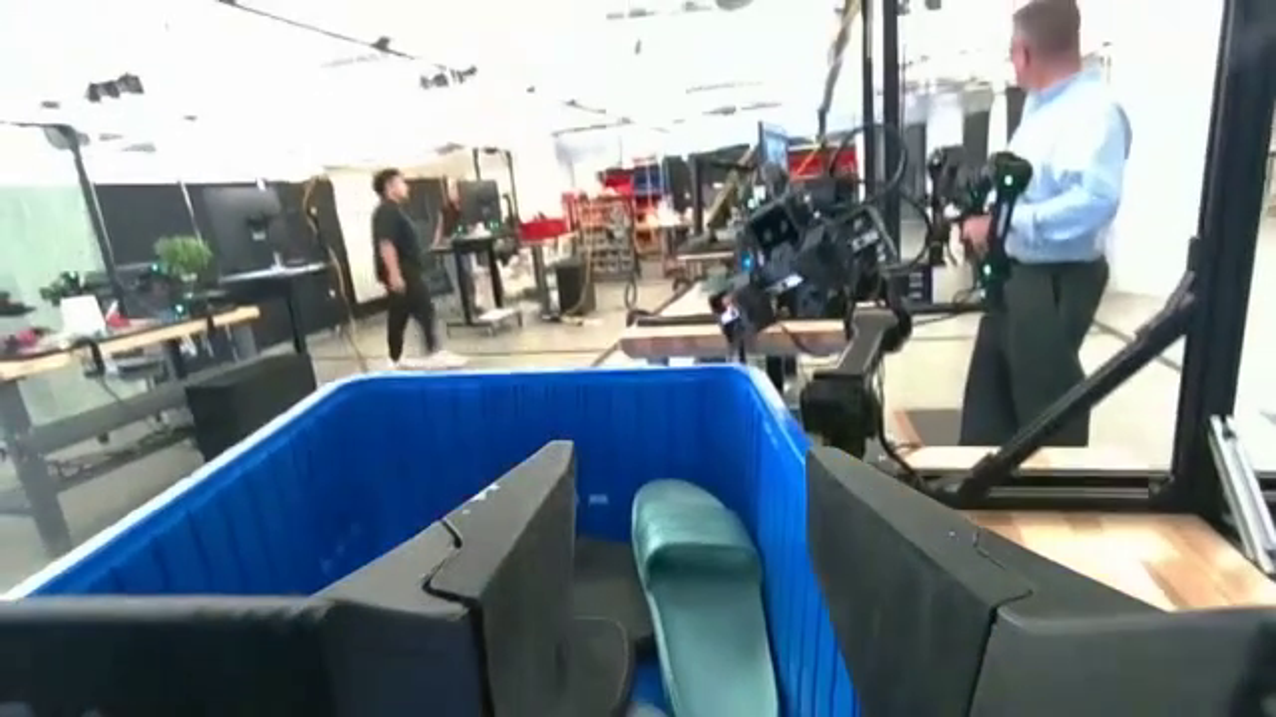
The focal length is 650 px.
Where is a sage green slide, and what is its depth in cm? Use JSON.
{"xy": [692, 546], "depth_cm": 52.5}
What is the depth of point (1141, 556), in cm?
62.2
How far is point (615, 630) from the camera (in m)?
0.47
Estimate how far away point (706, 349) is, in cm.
190.8
